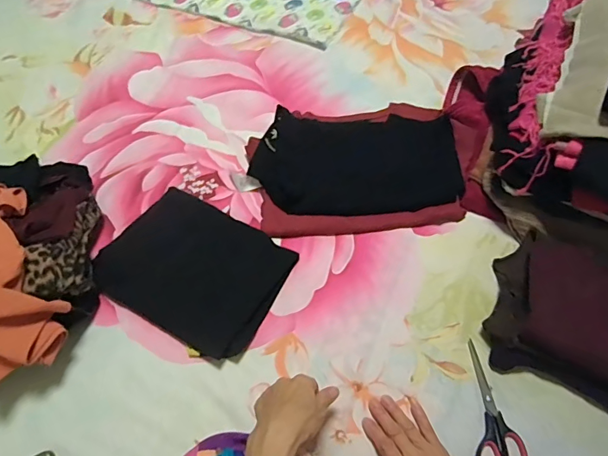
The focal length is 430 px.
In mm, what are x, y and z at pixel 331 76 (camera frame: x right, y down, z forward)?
(55, -295, 852)

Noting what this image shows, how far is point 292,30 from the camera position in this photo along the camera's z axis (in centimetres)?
90.4

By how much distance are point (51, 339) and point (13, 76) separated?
66.1cm

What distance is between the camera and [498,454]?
50.2 cm

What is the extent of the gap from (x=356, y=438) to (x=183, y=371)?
247 millimetres

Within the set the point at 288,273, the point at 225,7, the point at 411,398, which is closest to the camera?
the point at 411,398

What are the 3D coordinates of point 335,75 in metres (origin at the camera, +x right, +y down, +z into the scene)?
(0.062, -0.298, 0.855)

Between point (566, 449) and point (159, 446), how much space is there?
0.512m

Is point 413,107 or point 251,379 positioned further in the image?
point 413,107

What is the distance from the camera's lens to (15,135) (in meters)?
0.832

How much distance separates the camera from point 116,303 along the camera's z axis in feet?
2.068

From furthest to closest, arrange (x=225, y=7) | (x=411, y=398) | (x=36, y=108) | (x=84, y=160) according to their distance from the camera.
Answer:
(x=225, y=7) → (x=36, y=108) → (x=84, y=160) → (x=411, y=398)

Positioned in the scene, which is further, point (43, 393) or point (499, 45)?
point (499, 45)

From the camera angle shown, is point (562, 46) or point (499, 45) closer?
point (562, 46)

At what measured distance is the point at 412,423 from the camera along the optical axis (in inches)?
20.22

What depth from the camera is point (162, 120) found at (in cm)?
81.6

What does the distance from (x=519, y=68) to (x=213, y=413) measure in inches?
27.80

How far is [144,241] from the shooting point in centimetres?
68.8

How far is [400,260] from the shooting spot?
635 mm

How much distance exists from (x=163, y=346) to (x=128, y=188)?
29.0 cm

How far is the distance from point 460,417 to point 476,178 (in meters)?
0.363

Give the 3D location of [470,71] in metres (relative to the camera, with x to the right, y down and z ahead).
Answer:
(0.304, -0.282, 0.782)

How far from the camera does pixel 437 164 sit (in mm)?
692
